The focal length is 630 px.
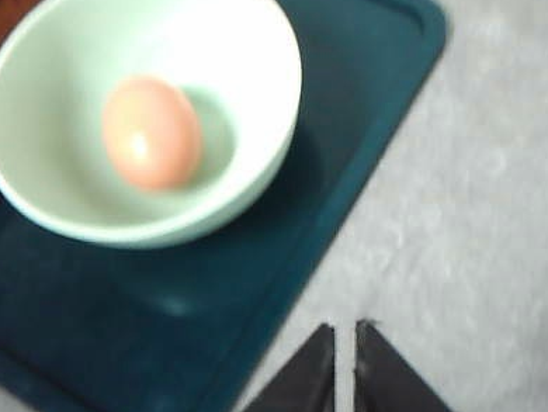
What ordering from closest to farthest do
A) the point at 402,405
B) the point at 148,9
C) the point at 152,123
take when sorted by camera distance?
1. the point at 402,405
2. the point at 152,123
3. the point at 148,9

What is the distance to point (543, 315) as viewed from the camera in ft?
0.880

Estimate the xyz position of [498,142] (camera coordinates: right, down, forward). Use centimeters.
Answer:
(11.0, -3.1, 30.2)

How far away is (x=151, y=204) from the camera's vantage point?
0.303 metres

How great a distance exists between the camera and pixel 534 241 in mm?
281

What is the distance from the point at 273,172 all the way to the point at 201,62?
0.087 meters

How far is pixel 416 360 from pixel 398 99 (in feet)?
0.418

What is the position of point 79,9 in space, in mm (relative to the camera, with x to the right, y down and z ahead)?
(-87, -89, 298)

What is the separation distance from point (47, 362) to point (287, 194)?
128 mm

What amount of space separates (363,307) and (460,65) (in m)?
0.137

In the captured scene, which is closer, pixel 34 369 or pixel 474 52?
pixel 34 369

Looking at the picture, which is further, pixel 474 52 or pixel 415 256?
pixel 474 52

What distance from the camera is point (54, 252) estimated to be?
0.313m

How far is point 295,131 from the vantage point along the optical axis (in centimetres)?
32.0

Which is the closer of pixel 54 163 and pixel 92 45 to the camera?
pixel 54 163

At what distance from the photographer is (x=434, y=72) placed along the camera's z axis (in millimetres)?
322

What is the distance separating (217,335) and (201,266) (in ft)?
0.109

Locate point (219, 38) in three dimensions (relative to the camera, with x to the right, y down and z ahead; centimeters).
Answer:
(-2.6, -8.0, 30.7)

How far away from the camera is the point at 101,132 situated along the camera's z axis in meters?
0.313

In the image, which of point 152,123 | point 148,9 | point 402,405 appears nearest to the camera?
point 402,405

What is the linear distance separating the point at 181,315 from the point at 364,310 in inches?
3.21

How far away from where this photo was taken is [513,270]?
277 millimetres

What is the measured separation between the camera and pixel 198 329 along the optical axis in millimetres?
288
